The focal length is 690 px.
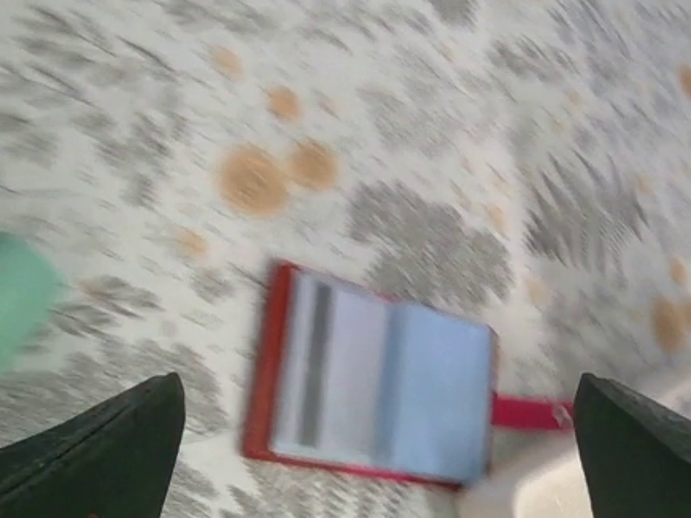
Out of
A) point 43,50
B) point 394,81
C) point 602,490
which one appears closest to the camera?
point 602,490

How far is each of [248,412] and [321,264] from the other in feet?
0.306

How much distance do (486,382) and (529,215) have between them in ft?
0.450

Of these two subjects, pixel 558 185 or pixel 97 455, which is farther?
pixel 558 185

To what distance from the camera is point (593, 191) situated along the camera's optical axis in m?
0.533

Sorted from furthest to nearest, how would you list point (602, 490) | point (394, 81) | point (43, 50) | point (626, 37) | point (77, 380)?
point (626, 37) > point (394, 81) > point (43, 50) > point (77, 380) > point (602, 490)

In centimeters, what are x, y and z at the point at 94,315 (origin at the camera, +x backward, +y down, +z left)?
(-31.5, 2.6, 11.3)

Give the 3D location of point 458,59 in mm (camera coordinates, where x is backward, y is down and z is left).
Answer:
(-486, -140, -80)

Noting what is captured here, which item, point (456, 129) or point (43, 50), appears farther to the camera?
point (456, 129)

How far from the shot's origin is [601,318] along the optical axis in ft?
1.641

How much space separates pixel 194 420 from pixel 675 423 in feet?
0.846

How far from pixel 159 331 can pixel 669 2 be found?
0.610m

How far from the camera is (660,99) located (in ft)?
2.037

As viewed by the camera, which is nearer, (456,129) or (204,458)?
(204,458)

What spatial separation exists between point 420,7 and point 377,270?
0.199 m

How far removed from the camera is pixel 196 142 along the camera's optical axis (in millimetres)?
365

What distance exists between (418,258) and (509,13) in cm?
23.1

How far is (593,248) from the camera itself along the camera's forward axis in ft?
1.693

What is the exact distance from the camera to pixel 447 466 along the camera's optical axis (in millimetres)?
383

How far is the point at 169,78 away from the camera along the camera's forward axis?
36.7cm

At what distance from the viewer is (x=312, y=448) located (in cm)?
34.4

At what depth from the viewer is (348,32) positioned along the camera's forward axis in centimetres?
43.9

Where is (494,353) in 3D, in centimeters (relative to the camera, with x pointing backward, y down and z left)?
(-42.6, 6.0, -9.5)
